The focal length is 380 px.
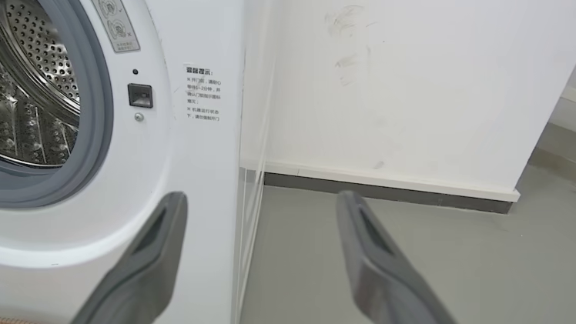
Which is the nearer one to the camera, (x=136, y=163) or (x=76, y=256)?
(x=136, y=163)

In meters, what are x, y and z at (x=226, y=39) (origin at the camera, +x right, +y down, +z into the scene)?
(-0.049, -0.098, 0.304)

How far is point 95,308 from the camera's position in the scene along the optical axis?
0.07 metres

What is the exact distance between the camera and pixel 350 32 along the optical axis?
876mm

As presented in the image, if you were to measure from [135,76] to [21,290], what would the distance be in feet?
1.22

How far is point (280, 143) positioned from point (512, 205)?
0.69 meters

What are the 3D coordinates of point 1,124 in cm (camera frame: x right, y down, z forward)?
(-52.6, -7.1, 65.4)

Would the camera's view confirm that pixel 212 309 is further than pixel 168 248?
Yes

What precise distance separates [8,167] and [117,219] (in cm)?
20.2

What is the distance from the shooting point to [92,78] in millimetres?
343

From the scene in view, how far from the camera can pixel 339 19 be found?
862 millimetres

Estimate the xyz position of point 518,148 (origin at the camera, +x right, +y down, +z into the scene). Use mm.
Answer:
(568, -32, 988)

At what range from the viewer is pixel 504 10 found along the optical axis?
83.1 centimetres

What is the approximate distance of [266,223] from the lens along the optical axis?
953mm

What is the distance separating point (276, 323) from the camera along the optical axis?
704mm

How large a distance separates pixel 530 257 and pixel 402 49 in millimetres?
587

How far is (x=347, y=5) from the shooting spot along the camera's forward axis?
0.85 metres

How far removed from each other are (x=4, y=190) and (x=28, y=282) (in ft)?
0.45

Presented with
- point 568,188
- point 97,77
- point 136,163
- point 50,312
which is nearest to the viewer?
point 97,77

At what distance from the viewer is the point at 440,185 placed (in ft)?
3.45

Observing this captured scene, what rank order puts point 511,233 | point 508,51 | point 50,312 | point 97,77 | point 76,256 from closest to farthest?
point 97,77, point 76,256, point 50,312, point 508,51, point 511,233

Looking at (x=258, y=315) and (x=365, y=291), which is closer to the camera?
(x=365, y=291)

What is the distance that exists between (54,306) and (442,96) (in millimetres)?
891
